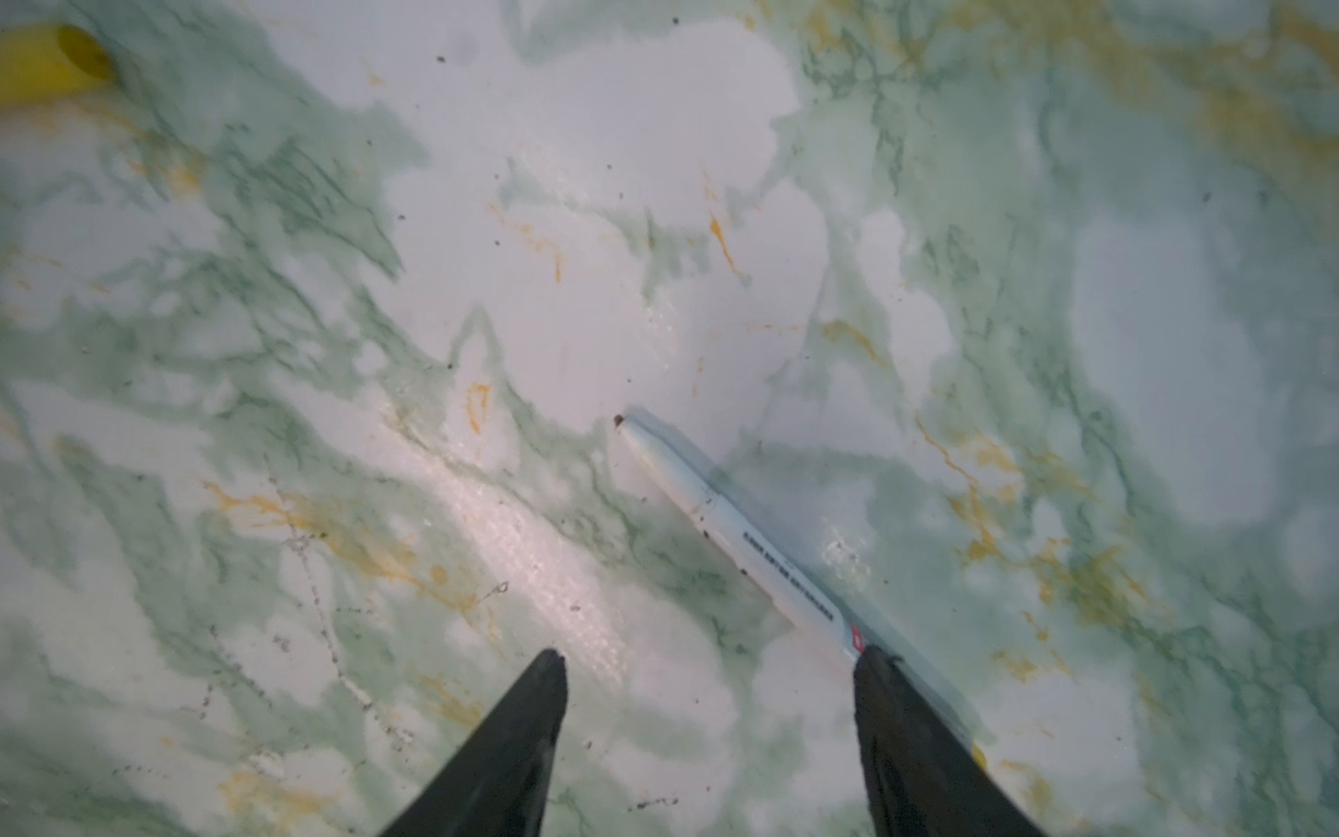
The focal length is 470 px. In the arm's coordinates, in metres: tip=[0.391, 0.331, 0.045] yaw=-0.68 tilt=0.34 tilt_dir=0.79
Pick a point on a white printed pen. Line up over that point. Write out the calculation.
White printed pen: at (731, 536)
Going straight down, the gripper lands at: (694, 595)
Error right in the image ≈ 0.010 m
Error up in the image ≈ 0.016 m
Image right, in the arm's axes = (cos(yaw), sin(yaw)) = (cos(-0.68), sin(-0.68)) = (0.778, -0.629)
Image up, in the arm's axes = (-sin(yaw), cos(yaw)) = (0.629, 0.778)
Move = error right · image right + error up · image up = 0.010 · (0.778, -0.629) + 0.016 · (0.629, 0.778) = (0.018, 0.006) m
New position = tip + move = (0.391, 0.331) + (0.018, 0.006) = (0.409, 0.337) m
Length of the move = √(0.018² + 0.006²) = 0.019 m
Lined up before the move (within 0.02 m)? 0.019 < 0.02, so yes
